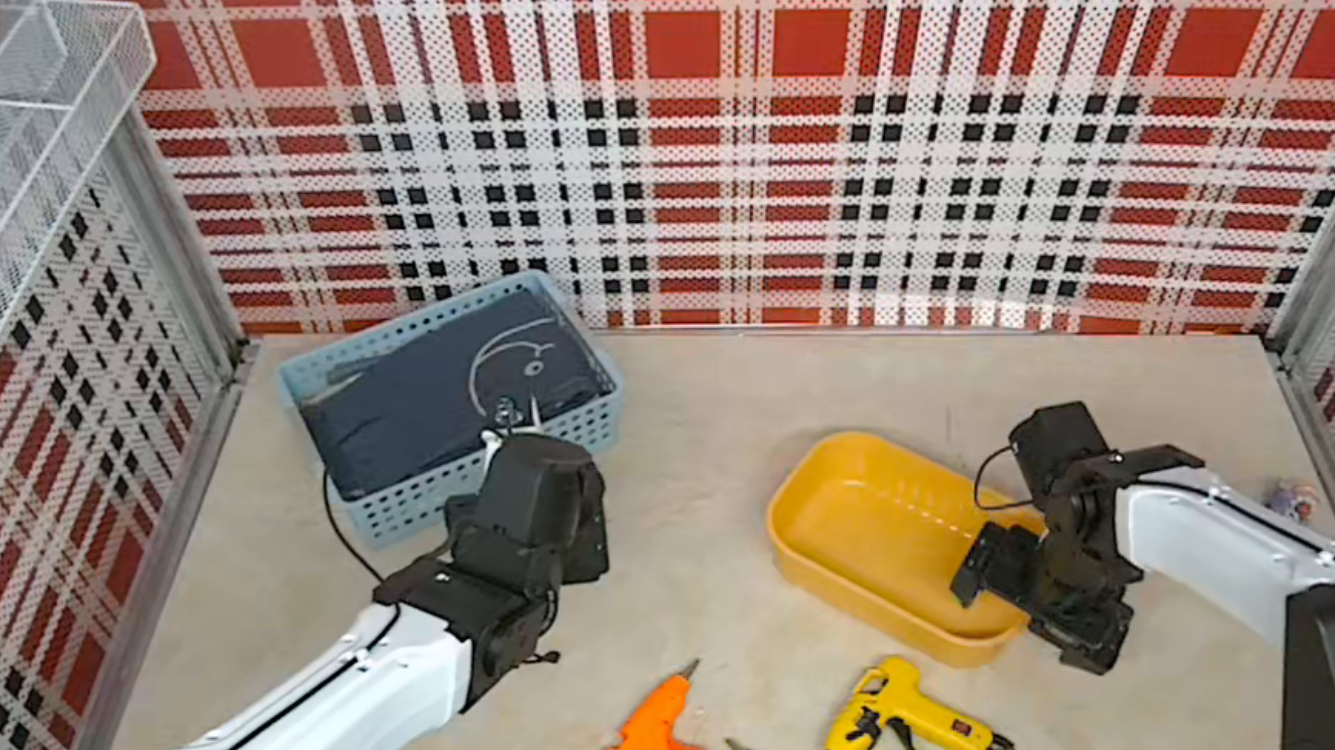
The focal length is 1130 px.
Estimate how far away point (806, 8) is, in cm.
98.6
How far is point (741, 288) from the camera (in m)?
1.27
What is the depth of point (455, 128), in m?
1.09
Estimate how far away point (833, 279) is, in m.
1.26
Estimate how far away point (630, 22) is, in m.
0.99
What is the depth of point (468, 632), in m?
0.61
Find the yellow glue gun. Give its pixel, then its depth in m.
(881, 699), 0.937 m
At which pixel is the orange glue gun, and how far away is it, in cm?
(652, 746), 92.4 cm
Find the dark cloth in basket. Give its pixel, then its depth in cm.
(447, 399), 111.6 cm
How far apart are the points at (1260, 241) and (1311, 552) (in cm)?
70.9
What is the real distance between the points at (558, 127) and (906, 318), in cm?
44.6
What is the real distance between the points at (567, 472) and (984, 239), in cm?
69.3
